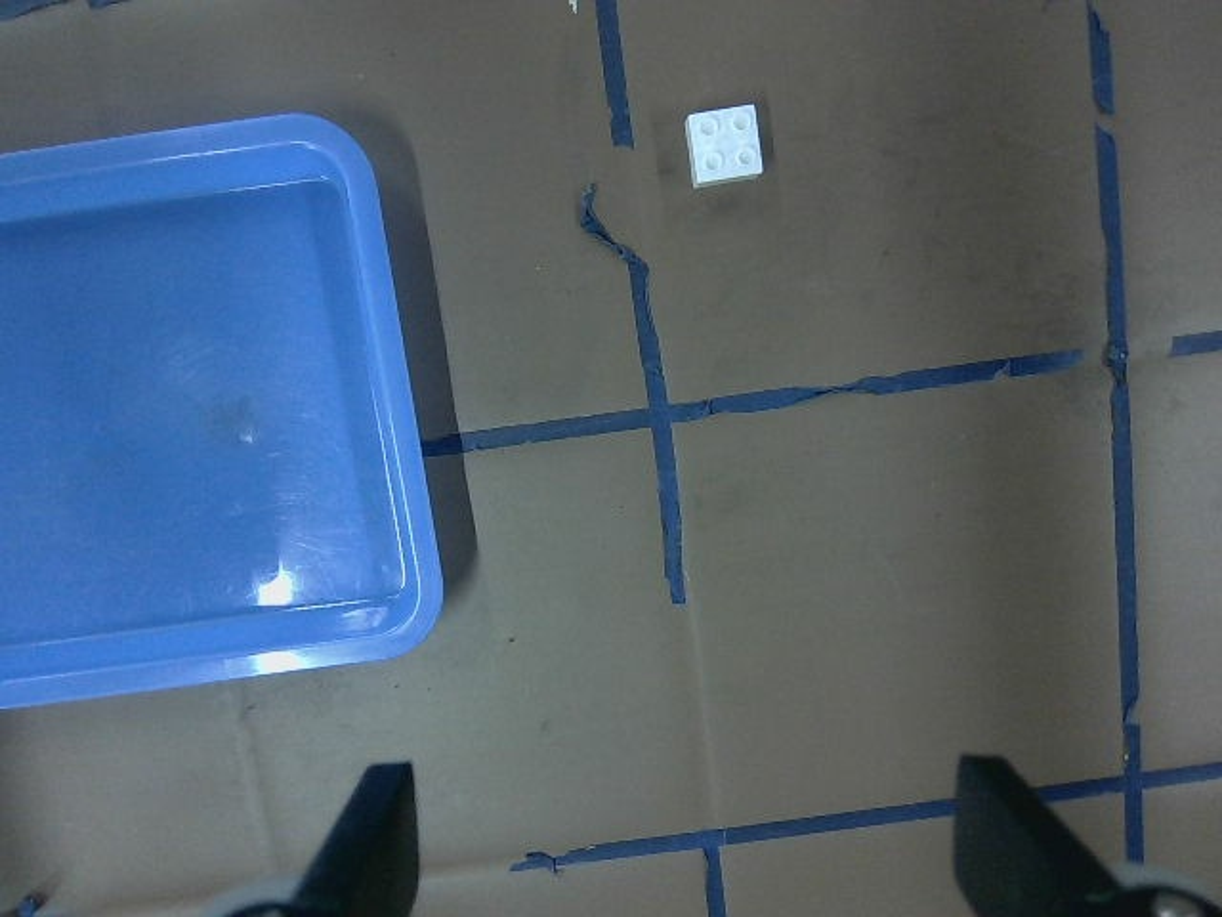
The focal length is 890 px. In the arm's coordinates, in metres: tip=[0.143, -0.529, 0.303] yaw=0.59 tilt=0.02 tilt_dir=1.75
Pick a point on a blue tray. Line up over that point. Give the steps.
Blue tray: pixel (214, 497)
Spot straight below the gripper: (635, 515)
Offset right in the picture: about -0.218 m
Offset up in the picture: about 0.015 m
Picture right, in the arm's axes = (cos(yaw), sin(yaw)) = (cos(0.59), sin(0.59)) = (0.831, 0.556)
Picture up, in the arm's axes = (-sin(yaw), cos(yaw)) = (-0.556, 0.831)
Move = offset right * picture right + offset up * picture up = -0.218 * (0.831, 0.556) + 0.015 * (-0.556, 0.831) = (-0.189, -0.109) m
Goal = tip + move = (0.143, -0.529) + (-0.189, -0.109) = (-0.046, -0.638) m
Distance to move = sqrt((-0.189)^2 + (-0.109)^2) = 0.218 m
Lined up before moving (within 0.02 m)? 0.218 >= 0.02, so no
